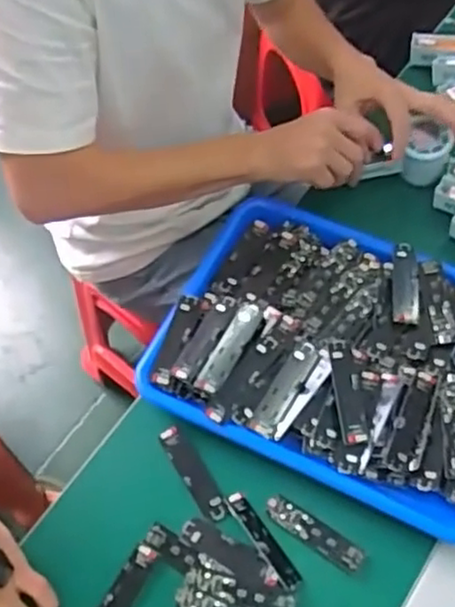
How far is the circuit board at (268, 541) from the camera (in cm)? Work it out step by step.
Edges: (230, 494), (297, 587)
True size ≈ 9.7 cm
Apparent size = √((297 - 230)² + (587 - 494)²) = 115 px
Focal length ≈ 690 px
Depth = focal length × true size / apparent size = 690 × 9.7 / 115 = 58.2 cm
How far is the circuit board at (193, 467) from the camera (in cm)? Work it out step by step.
Edges: (166, 429), (222, 520)
True size ≈ 9.6 cm
Apparent size = √((222 - 166)² + (520 - 429)²) = 107 px
Depth = focal length × true size / apparent size = 690 × 9.6 / 107 = 61.9 cm
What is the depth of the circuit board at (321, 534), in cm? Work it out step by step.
Edges: (267, 500), (361, 566)
True size ≈ 9.8 cm
Apparent size = √((361 - 267)² + (566 - 500)²) = 115 px
Depth = focal length × true size / apparent size = 690 × 9.8 / 115 = 58.8 cm
